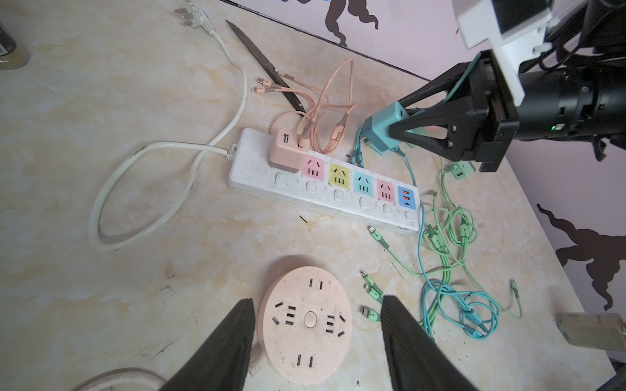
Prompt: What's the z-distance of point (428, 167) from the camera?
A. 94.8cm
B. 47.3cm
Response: B

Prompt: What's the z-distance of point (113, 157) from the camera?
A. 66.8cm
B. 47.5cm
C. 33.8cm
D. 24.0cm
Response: D

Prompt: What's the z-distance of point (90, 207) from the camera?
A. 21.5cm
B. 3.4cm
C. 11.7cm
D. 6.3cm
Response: A

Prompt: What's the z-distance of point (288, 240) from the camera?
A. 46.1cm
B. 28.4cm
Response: B

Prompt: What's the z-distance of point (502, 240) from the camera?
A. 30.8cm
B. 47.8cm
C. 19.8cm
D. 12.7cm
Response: B

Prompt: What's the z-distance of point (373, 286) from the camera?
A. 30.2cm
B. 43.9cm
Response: A

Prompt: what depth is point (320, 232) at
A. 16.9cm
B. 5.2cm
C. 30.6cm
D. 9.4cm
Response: C

